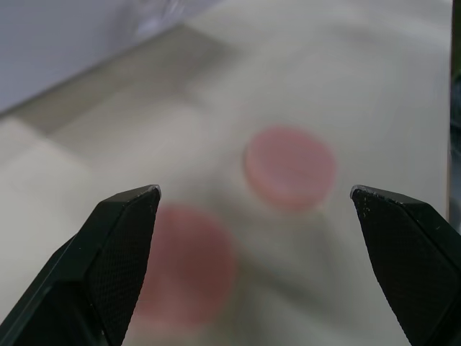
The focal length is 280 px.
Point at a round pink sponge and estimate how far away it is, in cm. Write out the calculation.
Pixel: (290, 167)
Opposite edges: (249, 144), (327, 191)
Size in the image = sqrt((327 - 249)**2 + (191 - 144)**2) = 91 px
Physical size ~ 5.6 cm
Distance = focal length * physical size / size in the image = 280 * 5.6 / 91 = 17.2 cm
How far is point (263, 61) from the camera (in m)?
0.261
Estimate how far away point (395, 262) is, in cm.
7.5
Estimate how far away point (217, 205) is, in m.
0.155
